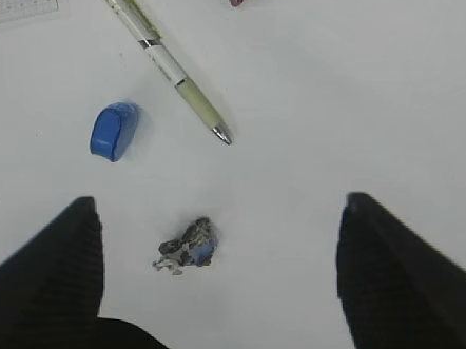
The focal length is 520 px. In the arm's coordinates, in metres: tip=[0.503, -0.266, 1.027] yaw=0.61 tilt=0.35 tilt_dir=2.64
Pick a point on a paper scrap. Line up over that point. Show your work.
Paper scrap: pixel (190, 248)
Where the gripper would land: (266, 99)
Gap right in the picture: about -0.048 m
Gap up in the picture: about -0.097 m
Picture right, in the arm's axes = (cos(yaw), sin(yaw)) = (cos(0.61), sin(0.61)) = (0.820, 0.573)
Picture up, in the arm's axes = (-sin(yaw), cos(yaw)) = (-0.573, 0.820)
Move = gap right * picture right + gap up * picture up = -0.048 * (0.820, 0.573) + (-0.097) * (-0.573, 0.820) = (0.016, -0.107) m
Target = tip + move = (0.503, -0.266) + (0.016, -0.107) = (0.519, -0.373) m
Distance to move = sqrt(0.016^2 + (-0.107)^2) = 0.108 m
Lined up before moving (within 0.02 m)? 0.108 >= 0.02, so no
